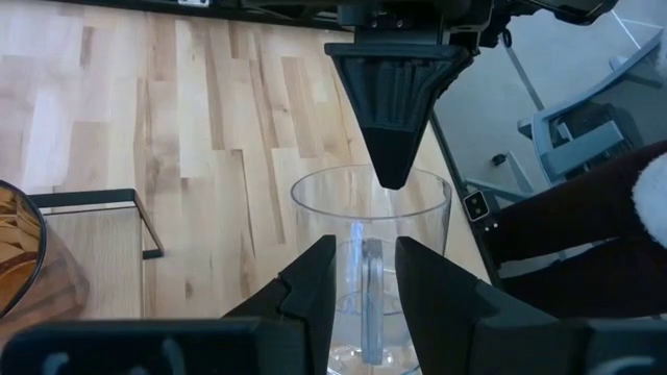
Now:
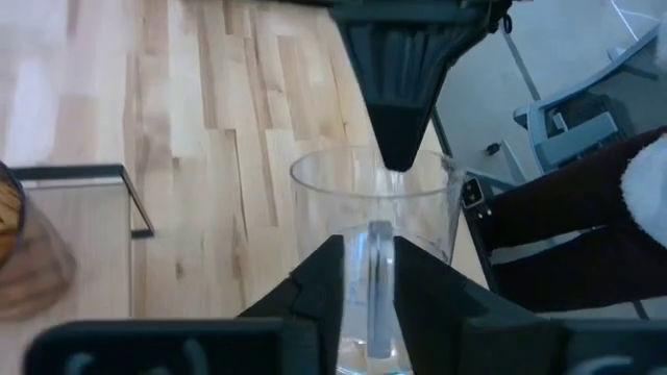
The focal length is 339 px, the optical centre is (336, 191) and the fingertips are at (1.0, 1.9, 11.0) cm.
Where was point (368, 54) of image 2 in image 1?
[361, 84]
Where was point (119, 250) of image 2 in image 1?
[130, 272]
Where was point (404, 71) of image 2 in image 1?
[395, 99]
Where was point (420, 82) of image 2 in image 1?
[409, 109]
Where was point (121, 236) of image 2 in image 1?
[132, 258]
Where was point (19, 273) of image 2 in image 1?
[38, 298]
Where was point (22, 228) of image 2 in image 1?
[42, 254]
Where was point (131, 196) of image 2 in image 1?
[142, 218]
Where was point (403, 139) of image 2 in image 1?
[396, 159]
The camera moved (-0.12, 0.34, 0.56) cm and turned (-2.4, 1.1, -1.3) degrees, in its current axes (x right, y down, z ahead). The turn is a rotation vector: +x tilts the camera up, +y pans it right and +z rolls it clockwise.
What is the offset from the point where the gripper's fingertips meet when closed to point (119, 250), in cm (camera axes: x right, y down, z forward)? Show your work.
Same point in image 1: (130, 272)
Lens distortion: small
Corrected for the turn = (130, 272) rotated by (2.4, -1.1, 1.3) degrees = (121, 253)
Shift in y = 253 − 250 = 3 px, too small to triangulate
Depth by eye ≈ 26.4 cm
Right of the camera ≈ -17.1 cm
Down from the camera ≈ 4.7 cm
Offset = (right, down, depth) − fingertips = (-17.1, 4.7, 26.4) − (1.0, 1.9, 11.0) = (-18.1, 2.8, 15.4) cm
Between the fingers? no
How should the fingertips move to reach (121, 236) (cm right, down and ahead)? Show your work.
Same point in image 1: (132, 258)
Lens distortion: small
Corrected for the turn = (132, 258) rotated by (2.4, -1.1, 1.3) degrees = (123, 239)
Shift in y = 239 − 236 = 3 px, too small to triangulate
Depth by eye ≈ 26.8 cm
Right of the camera ≈ -17.2 cm
Down from the camera ≈ 3.7 cm
Offset = (right, down, depth) − fingertips = (-17.2, 3.7, 26.8) − (1.0, 1.9, 11.0) = (-18.2, 1.8, 15.8) cm
Between the fingers? no
